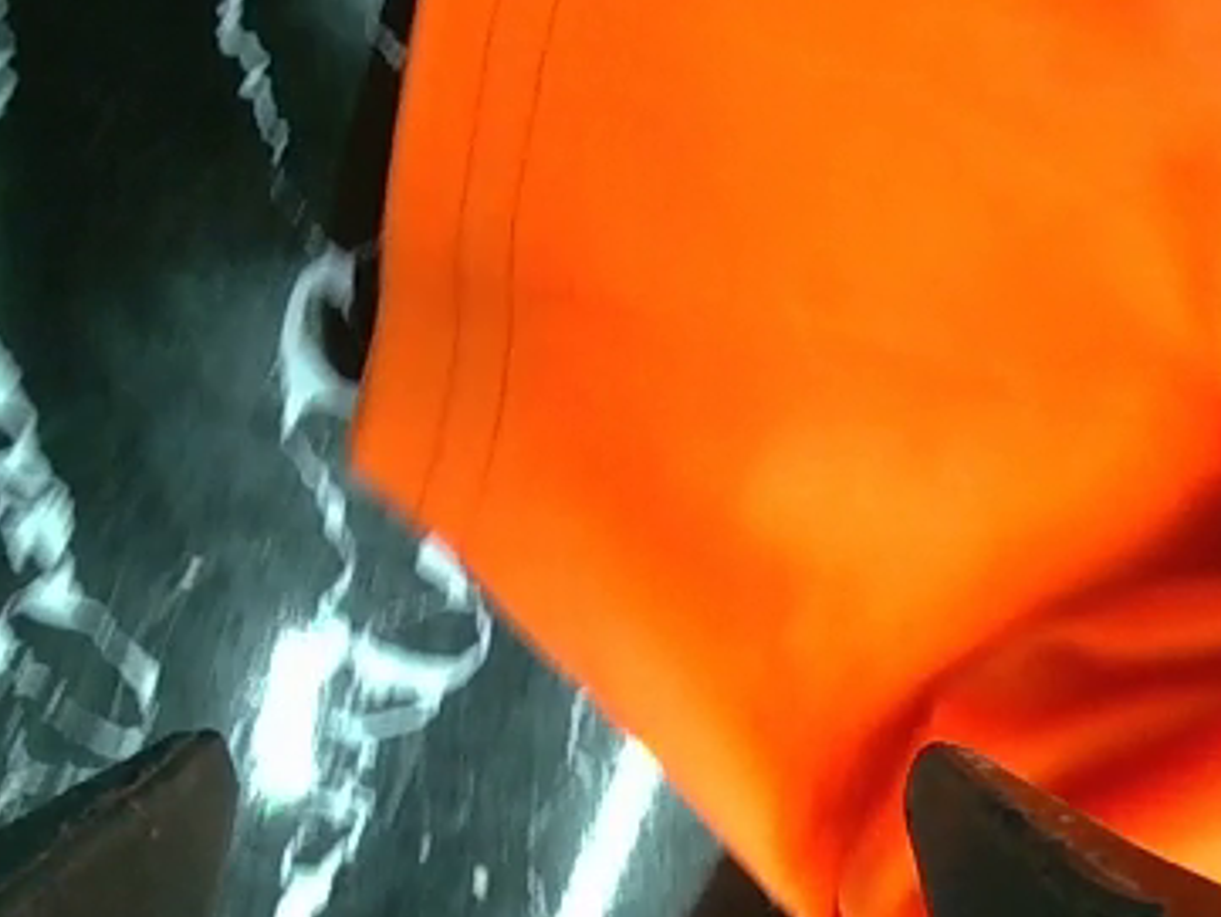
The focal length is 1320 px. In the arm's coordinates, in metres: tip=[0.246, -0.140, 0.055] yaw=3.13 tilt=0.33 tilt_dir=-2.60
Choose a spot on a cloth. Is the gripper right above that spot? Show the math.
Cloth: pixel (975, 296)
Going straight down, the gripper lands at: (495, 573)
Gap right in the picture ≈ 0.065 m
Gap up in the picture ≈ 0.033 m
Picture right, in the arm's axes = (cos(yaw), sin(yaw)) = (cos(3.13), sin(3.13)) = (-1.000, 0.012)
Picture up, in the arm's axes = (-sin(yaw), cos(yaw)) = (-0.012, -1.000)
Move = gap right × picture right + gap up × picture up = 0.065 × (-1.000, 0.012) + 0.033 × (-0.012, -1.000) = (-0.065, -0.032) m
New position = tip + move = (0.246, -0.140) + (-0.065, -0.032) = (0.181, -0.172) m
Length of the move = √((-0.065)² + (-0.032)²) = 0.072 m
Lined up (within 0.02 m)? 0.072 ≥ 0.02, so no
